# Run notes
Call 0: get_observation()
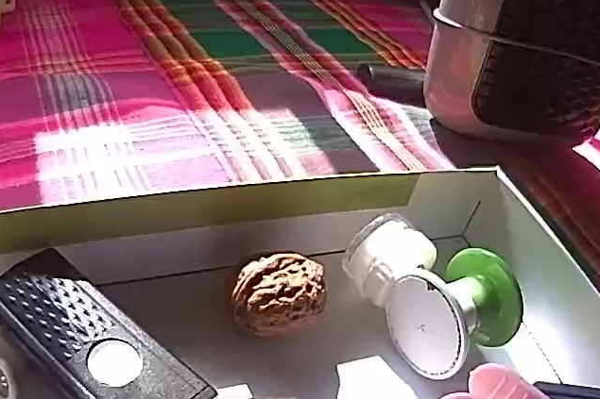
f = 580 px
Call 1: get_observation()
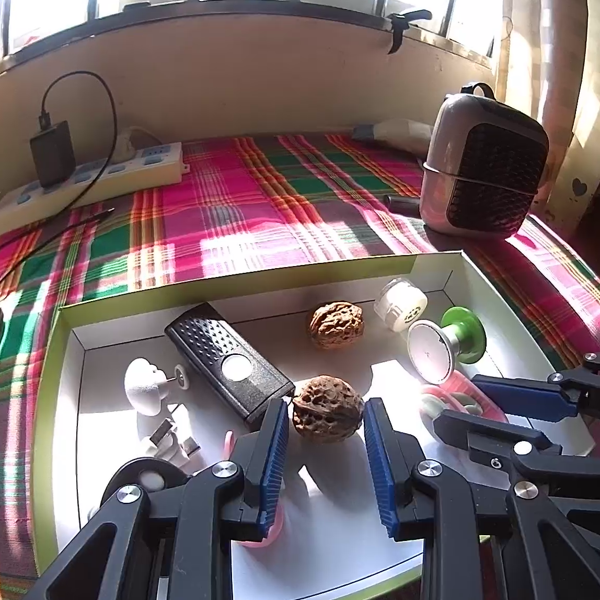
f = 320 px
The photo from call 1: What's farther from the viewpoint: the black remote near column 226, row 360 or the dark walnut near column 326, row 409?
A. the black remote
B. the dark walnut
A.

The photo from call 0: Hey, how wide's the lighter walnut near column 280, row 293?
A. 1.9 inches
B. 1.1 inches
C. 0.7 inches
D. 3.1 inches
B.

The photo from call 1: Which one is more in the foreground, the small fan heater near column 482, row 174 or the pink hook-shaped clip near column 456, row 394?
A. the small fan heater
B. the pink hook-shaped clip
B.

